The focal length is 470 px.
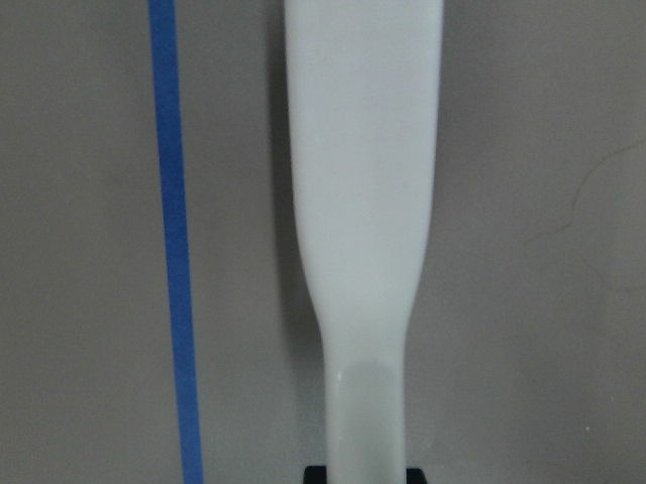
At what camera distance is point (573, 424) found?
23.4cm

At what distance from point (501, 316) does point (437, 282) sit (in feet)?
0.115

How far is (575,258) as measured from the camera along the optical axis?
0.211 m

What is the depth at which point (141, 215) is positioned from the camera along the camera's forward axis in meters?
0.199

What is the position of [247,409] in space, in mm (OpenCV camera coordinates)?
(-37, 82, 225)

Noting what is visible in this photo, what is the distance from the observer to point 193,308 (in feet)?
0.690

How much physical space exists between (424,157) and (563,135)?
0.359 ft

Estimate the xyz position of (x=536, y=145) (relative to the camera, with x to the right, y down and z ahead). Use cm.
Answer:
(9.0, -4.0, 19.7)

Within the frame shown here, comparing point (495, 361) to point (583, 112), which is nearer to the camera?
point (583, 112)

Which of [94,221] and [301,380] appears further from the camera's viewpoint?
[301,380]

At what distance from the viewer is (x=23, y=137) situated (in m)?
0.189

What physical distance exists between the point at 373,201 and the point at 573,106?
127 millimetres

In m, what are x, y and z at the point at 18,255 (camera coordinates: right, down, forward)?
(-0.132, 0.007, 0.201)

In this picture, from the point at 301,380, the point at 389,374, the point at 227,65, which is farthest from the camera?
the point at 301,380

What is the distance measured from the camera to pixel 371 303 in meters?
0.122

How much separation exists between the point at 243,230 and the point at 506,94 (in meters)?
0.123

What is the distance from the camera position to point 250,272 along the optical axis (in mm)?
207

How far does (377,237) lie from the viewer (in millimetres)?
119

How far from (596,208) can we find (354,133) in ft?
0.477

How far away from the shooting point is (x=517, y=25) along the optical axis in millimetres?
185

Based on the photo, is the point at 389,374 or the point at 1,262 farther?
the point at 1,262

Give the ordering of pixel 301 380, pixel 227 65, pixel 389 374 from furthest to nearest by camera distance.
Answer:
1. pixel 301 380
2. pixel 227 65
3. pixel 389 374

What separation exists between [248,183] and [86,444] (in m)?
0.152
